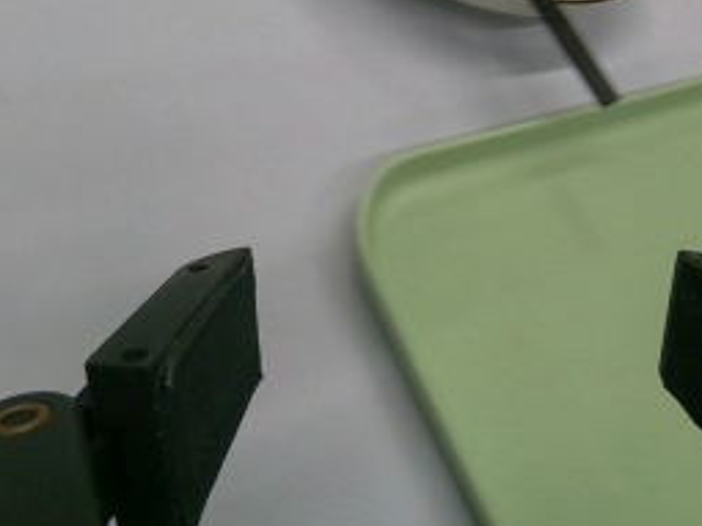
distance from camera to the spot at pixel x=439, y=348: 0.18 metres
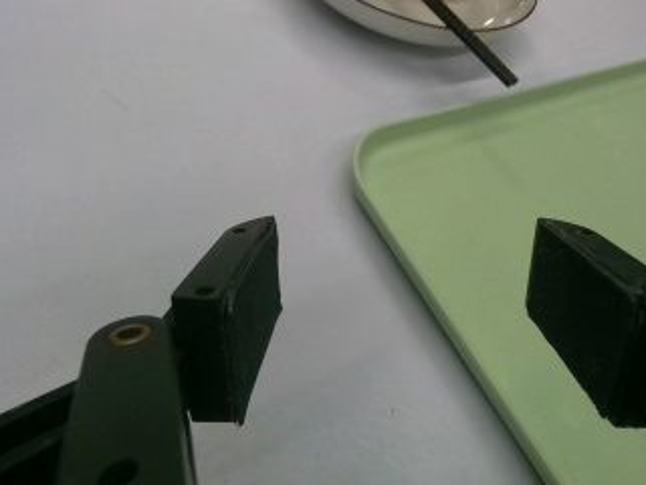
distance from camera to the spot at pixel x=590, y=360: 0.08 metres
